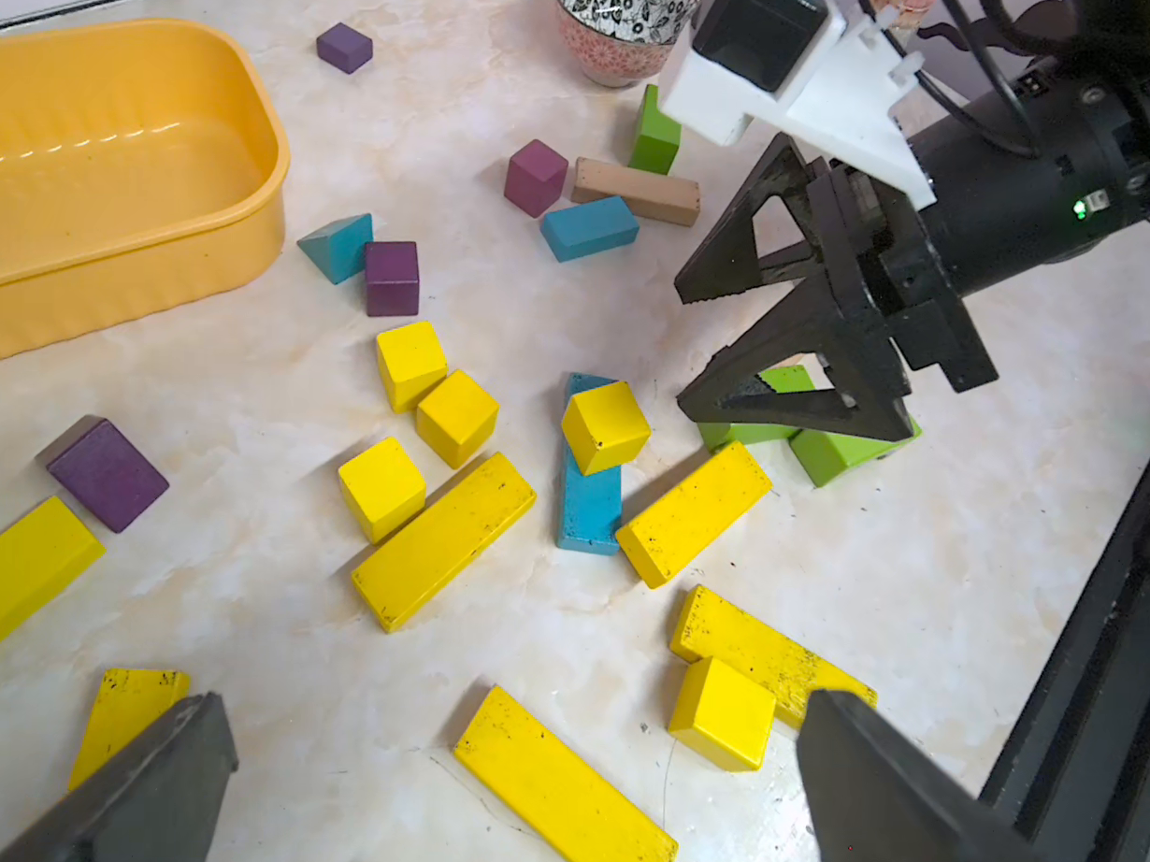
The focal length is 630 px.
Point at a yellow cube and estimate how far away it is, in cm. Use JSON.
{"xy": [724, 714], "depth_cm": 25.7}
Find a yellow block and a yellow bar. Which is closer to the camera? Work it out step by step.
Yellow block: pixel (587, 819), depth ≈ 24.4 cm
Yellow bar: pixel (424, 554), depth ≈ 28.6 cm
Comparison: 24.4 < 28.6
Closer: yellow block
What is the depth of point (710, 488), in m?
0.32
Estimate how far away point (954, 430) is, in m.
0.39
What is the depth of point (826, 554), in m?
0.33
